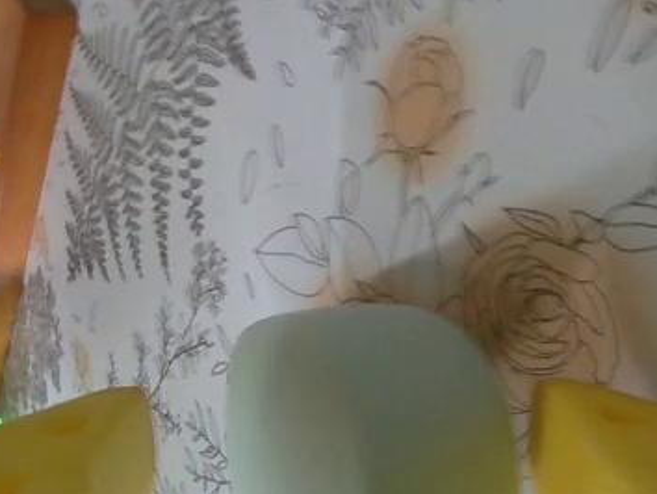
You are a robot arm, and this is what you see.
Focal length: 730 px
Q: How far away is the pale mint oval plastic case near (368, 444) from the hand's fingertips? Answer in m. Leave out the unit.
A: 0.005
